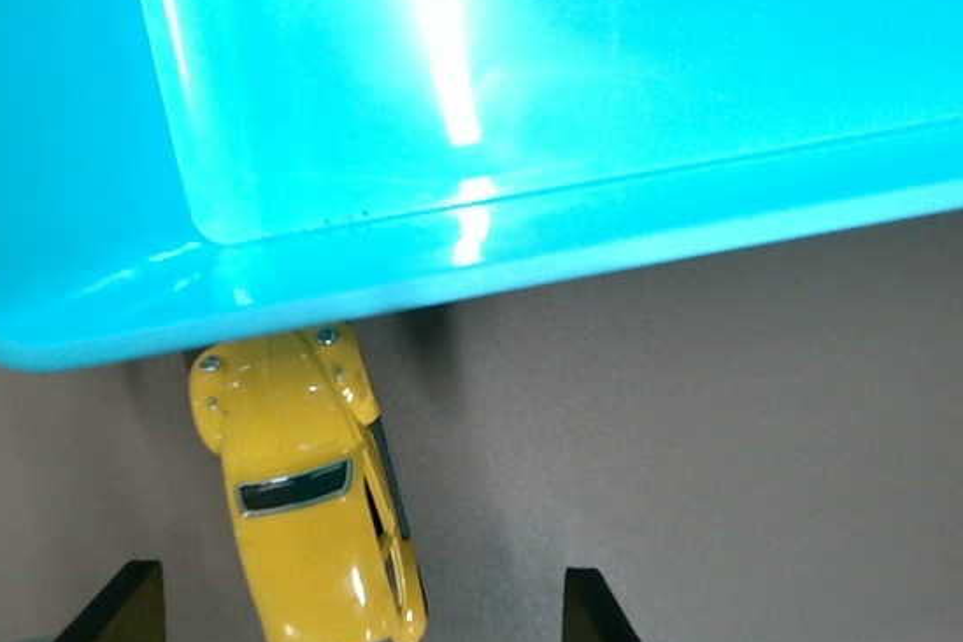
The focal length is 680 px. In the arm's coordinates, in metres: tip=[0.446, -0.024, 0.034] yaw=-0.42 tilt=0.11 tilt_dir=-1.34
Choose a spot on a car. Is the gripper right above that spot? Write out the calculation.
Car: at (311, 500)
Where the gripper would land: (364, 590)
Offset right in the image ≈ -0.013 m
Offset up in the image ≈ 0.025 m
Image right, in the arm's axes = (cos(yaw), sin(yaw)) = (cos(-0.42), sin(-0.42)) = (0.913, -0.408)
Image up, in the arm's axes = (-sin(yaw), cos(yaw)) = (0.408, 0.913)
Move = offset right × image right + offset up × image up = -0.013 × (0.913, -0.408) + 0.025 × (0.408, 0.913) = (-0.002, 0.028) m
New position = tip + move = (0.446, -0.024) + (-0.002, 0.028) = (0.444, 0.004) m
Length of the move = √((-0.002)² + 0.028²) = 0.028 m
Lined up (within 0.02 m)? 0.028 ≥ 0.02, so no
